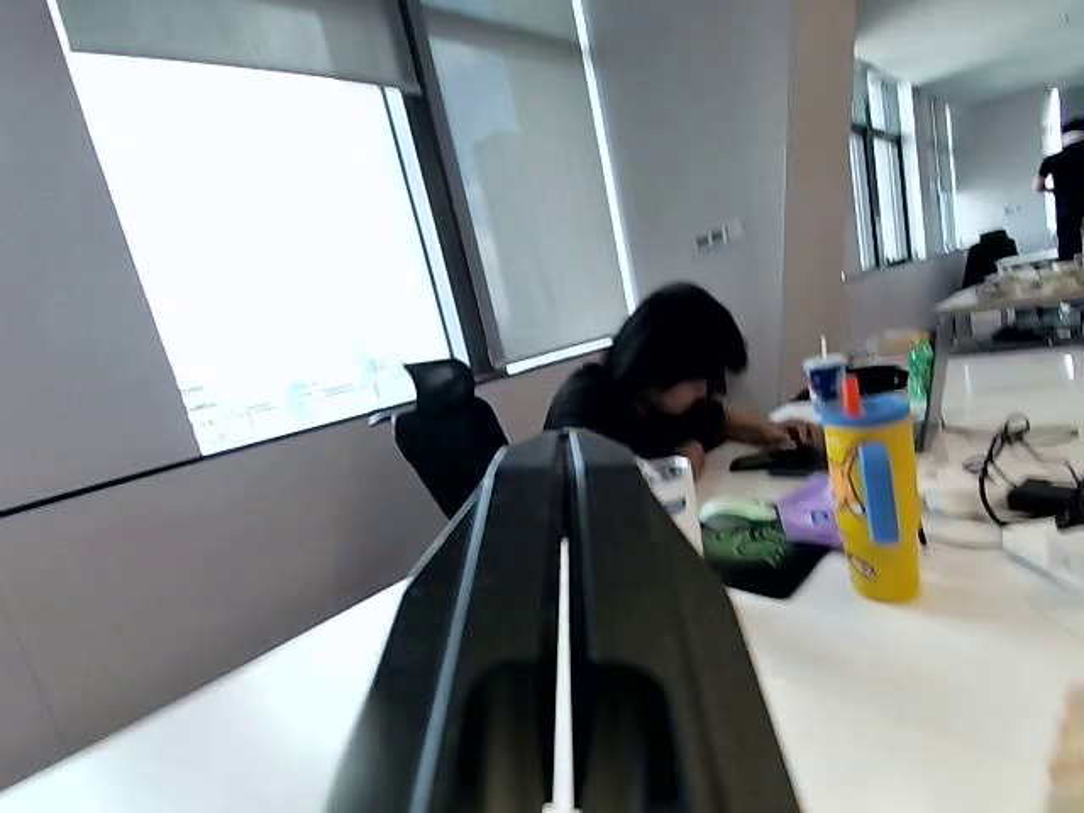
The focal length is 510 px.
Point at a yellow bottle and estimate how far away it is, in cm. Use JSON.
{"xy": [868, 439], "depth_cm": 51.9}
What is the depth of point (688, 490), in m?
0.596
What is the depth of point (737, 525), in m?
0.797
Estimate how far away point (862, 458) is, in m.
0.516
